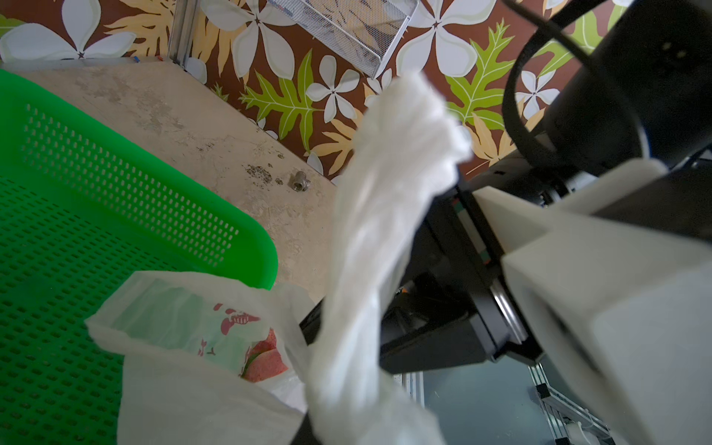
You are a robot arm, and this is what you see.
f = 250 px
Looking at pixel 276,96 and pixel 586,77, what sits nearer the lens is pixel 586,77.
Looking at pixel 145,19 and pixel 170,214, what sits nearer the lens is pixel 170,214.
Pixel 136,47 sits fifty-six centimetres from the camera.
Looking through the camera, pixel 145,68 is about fifty-four centimetres away.
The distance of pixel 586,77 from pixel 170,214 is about forty centimetres.
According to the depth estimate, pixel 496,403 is fifty-four centimetres from the camera.
